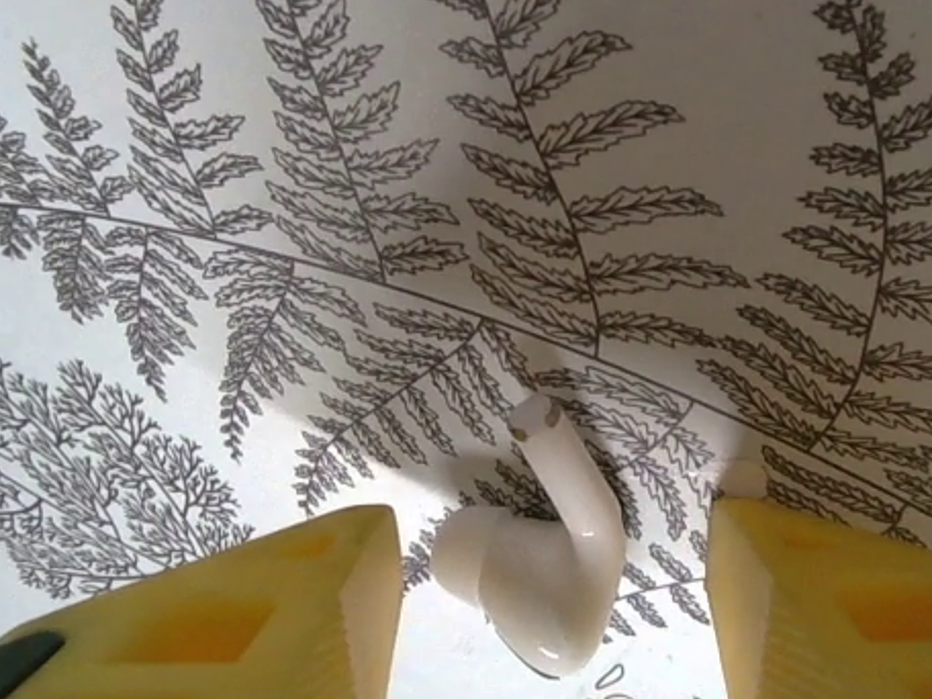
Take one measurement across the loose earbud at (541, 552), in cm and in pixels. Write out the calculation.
Real size ~ 2.2 cm
Edges: (495, 624), (597, 466)
Size in pixels = sqrt((597 - 495)**2 + (624 - 466)**2) = 188 px
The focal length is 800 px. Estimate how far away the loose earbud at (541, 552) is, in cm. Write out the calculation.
Depth = focal length * real size / size in pixels = 800 * 2.2 / 188 = 9.4 cm
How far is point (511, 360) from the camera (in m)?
0.09
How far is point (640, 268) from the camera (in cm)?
8.0
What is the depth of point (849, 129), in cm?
6.9
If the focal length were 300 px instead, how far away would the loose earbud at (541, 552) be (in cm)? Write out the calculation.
Depth = focal length * real size / size in pixels = 300 * 2.2 / 188 = 3.5 cm
